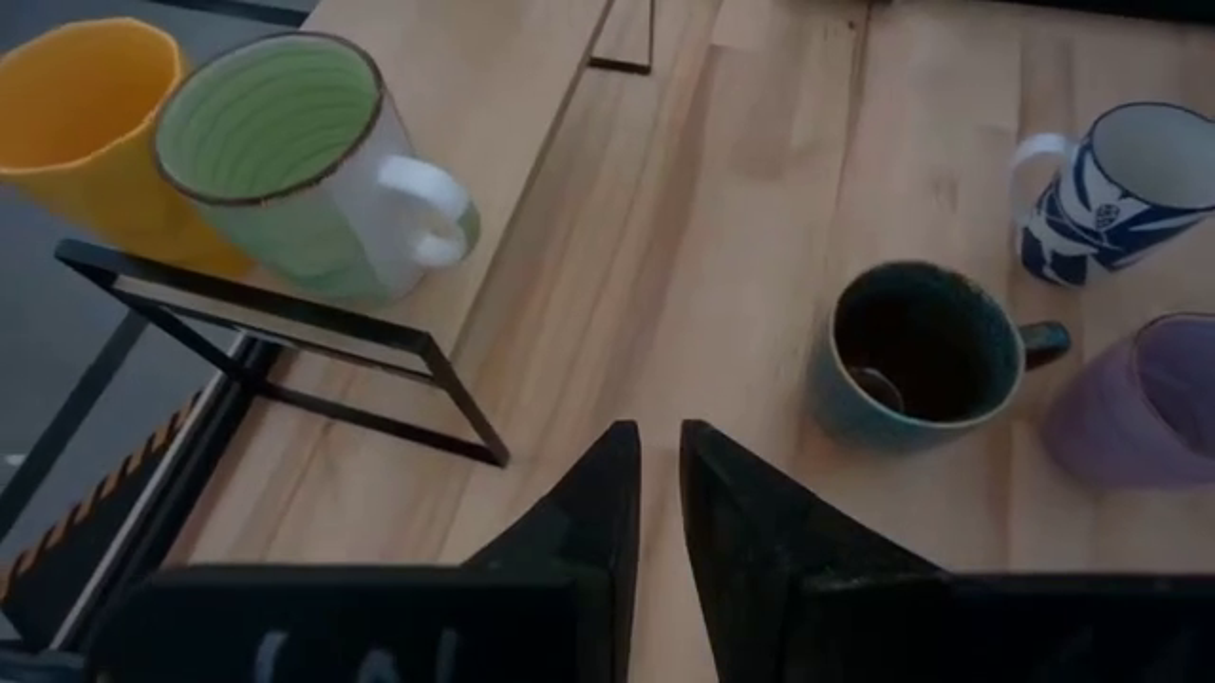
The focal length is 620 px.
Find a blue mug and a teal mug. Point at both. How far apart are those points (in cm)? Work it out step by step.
Blue mug: pixel (1128, 196), depth ≈ 36.2 cm
Teal mug: pixel (921, 357), depth ≈ 38.9 cm
Gap across the image ≈ 14.6 cm
Depth gap = 38.9 - 36.2 = 2.7 cm
Total distance = √(gap across the image² + depth gap²) = √(14.6² + 2.7²) = 14.8 cm
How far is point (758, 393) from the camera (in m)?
0.434
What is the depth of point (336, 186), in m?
0.223
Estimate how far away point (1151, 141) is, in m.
0.380
